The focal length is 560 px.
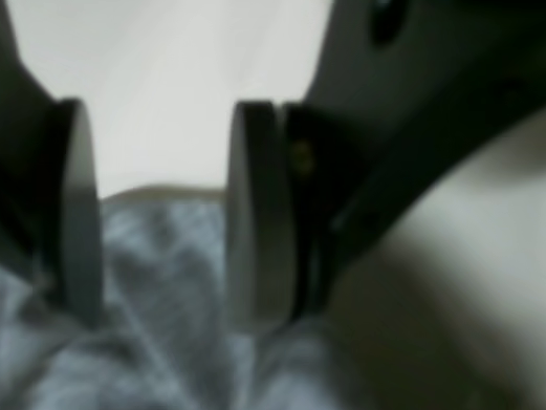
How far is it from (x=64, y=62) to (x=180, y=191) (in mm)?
62

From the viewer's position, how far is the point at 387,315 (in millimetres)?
187

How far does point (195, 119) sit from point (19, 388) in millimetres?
110

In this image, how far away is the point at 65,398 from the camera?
176 millimetres

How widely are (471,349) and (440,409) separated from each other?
0.021 metres

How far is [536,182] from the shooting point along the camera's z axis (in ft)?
0.607

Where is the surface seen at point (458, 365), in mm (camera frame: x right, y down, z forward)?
(56, 50, 185)

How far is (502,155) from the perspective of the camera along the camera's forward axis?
0.609 ft

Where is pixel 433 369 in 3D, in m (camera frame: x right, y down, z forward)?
(0.049, 0.051, 0.185)

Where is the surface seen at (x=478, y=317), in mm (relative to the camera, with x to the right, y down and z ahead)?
(61, 34, 185)

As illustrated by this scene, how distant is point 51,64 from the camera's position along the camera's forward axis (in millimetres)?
194

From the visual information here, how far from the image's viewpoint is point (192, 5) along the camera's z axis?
0.631 feet

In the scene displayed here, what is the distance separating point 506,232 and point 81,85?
0.144 m

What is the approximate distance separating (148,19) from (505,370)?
0.521 ft

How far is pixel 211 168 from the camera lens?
192mm

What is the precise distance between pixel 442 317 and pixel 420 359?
15mm

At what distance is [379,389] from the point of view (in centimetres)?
18.5

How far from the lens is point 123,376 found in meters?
0.175
